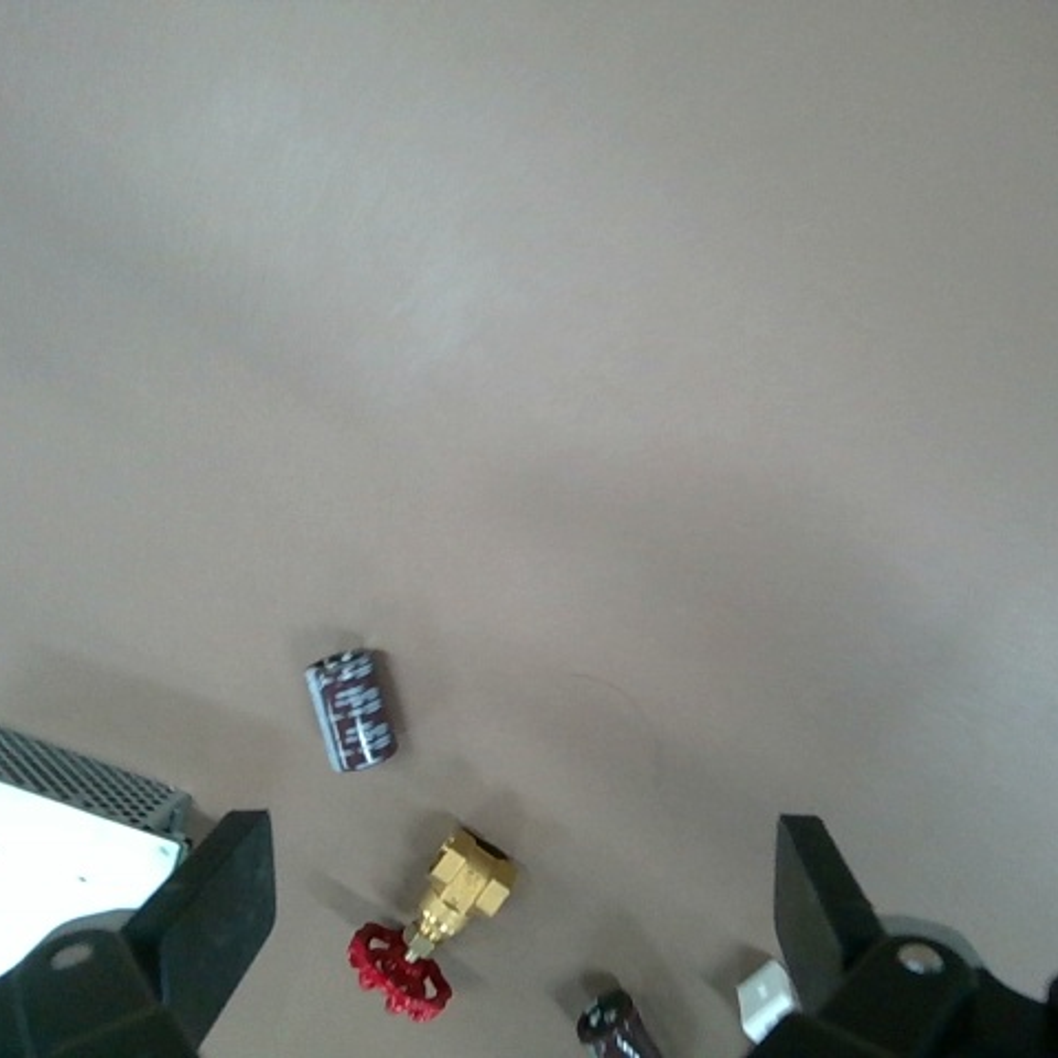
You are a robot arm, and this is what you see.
Edge to edge, the capacitor spans 0.03 m.
Measured end to end, the capacitor is approximately 0.05 m.
The distance from the capacitor @ (x=355, y=710) to the brass valve @ (x=444, y=913) is 0.10 m.
The camera sees the brass valve at a depth of 0.37 m.
